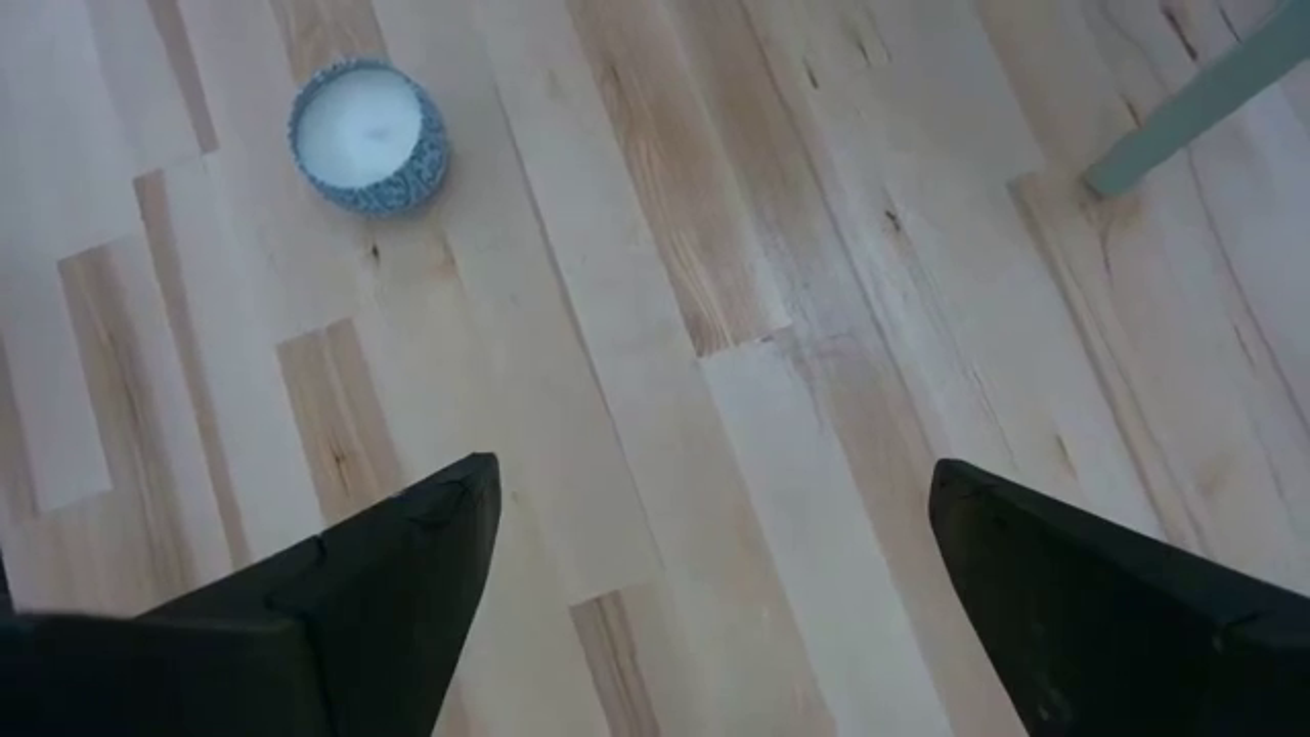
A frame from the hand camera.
Input: Check whether the blue-and-white candle cup at (x=365, y=132) measures more than 4 cm from side to side.
Output: yep
Input: Say the depth of the blue-and-white candle cup at (x=365, y=132). In centimeters, please. Tell me briefly.
Output: Approximately 27.8 cm.
